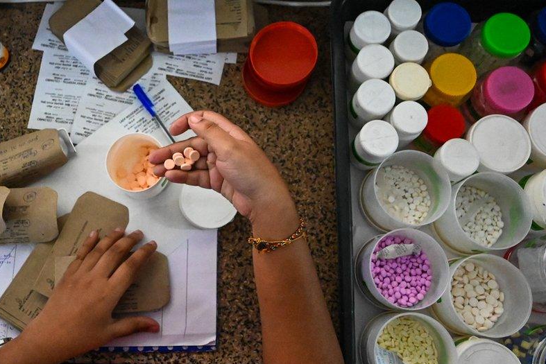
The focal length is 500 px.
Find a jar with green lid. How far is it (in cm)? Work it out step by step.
Pixel: (496, 41)
Endpoints: (469, 59), (526, 23)
Apparent size = sqrt((526 - 469)**2 + (59 - 23)**2) = 67 px
True size ~ 6.9 cm
Distance = focal length * true size / apparent size = 500 * 6.9 / 67 = 51.5 cm
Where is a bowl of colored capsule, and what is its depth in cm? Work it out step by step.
Pixel: (402, 270)
Endpoints: (358, 269), (447, 272)
Apparent size = sqrt((447 - 358)**2 + (272 - 269)**2) = 89 px
True size ~ 9.0 cm
Distance = focal length * true size / apparent size = 500 * 9.0 / 89 = 50.6 cm
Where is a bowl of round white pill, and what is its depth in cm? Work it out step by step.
Pixel: (485, 297)
Endpoints: (431, 306), (531, 293)
Apparent size = sqrt((531 - 431)**2 + (306 - 293)**2) = 101 px
True size ~ 10.1 cm
Distance = focal length * true size / apparent size = 500 * 10.1 / 101 = 50.0 cm
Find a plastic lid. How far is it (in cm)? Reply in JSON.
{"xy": [486, 361], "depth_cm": 47.4}
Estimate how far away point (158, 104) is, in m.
0.58
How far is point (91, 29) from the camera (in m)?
0.57
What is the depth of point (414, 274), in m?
0.51
